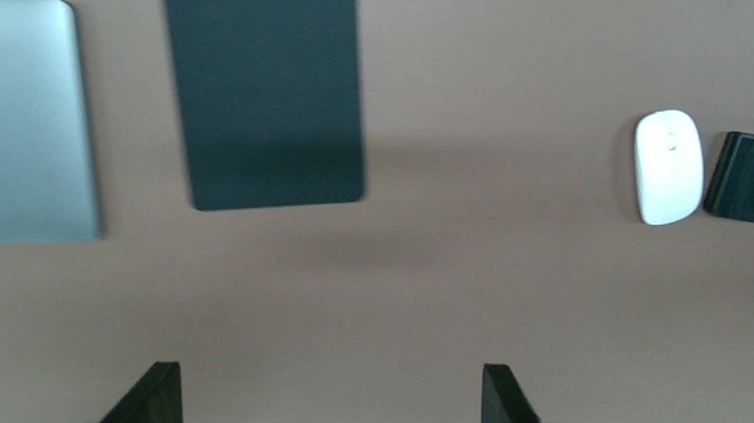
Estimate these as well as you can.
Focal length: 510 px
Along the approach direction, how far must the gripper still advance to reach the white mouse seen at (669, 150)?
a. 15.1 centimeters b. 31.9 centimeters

b.

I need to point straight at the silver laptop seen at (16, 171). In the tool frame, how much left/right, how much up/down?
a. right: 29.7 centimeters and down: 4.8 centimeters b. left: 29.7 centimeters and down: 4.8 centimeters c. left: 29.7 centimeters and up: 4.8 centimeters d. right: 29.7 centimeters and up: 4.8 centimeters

c.

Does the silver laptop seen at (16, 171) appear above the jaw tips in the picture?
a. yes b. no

a.

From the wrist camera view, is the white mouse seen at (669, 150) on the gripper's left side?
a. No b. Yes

a.

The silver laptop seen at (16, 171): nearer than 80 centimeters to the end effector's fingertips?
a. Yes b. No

a.

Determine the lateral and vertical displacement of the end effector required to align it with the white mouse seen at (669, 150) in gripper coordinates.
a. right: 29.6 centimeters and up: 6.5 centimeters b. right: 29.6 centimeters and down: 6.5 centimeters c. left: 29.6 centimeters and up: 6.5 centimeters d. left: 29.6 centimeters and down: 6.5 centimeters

a.

